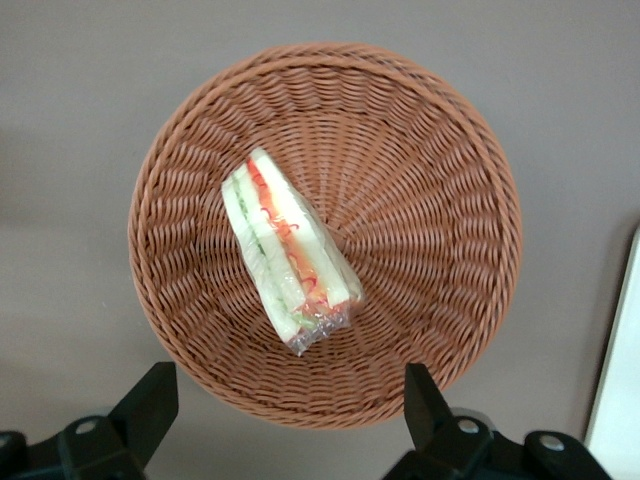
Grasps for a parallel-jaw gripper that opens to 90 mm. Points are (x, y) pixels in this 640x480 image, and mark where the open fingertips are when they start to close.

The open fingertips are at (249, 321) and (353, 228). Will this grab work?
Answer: Yes

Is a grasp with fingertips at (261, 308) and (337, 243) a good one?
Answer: Yes

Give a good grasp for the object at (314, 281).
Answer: [[236, 302], [348, 226]]

